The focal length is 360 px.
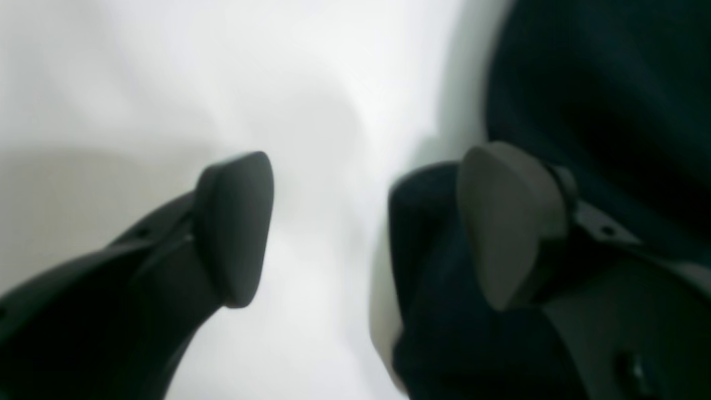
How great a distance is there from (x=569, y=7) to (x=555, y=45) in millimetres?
21

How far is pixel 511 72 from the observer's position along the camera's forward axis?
17.1cm

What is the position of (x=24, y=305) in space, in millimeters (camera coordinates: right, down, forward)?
(-47, 15, 55)

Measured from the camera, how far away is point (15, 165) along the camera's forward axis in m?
0.175

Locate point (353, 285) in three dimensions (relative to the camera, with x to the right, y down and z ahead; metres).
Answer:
(-0.001, 0.041, 0.177)

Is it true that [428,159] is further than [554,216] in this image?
Yes

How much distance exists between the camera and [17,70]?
18.2cm

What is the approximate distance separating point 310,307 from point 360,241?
0.128ft

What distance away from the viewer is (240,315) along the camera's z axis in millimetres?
173

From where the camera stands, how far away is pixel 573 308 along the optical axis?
0.074 meters

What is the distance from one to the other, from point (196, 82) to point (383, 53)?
0.318 feet

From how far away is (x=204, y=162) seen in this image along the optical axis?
0.595 ft

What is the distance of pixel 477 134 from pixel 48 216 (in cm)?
20.9

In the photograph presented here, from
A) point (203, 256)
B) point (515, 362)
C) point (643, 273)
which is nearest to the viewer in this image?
point (643, 273)

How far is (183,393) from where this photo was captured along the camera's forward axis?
0.166m

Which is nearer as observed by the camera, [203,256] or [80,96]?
[203,256]

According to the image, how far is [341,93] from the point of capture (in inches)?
7.53

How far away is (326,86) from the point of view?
7.53 inches

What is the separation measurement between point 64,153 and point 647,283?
22.2cm

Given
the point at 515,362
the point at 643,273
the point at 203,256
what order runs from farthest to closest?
the point at 515,362
the point at 203,256
the point at 643,273

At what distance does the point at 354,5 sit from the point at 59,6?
0.147 metres

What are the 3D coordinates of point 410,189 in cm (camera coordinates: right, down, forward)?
(2.8, -0.5, 17.8)

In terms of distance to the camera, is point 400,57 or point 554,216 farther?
point 400,57
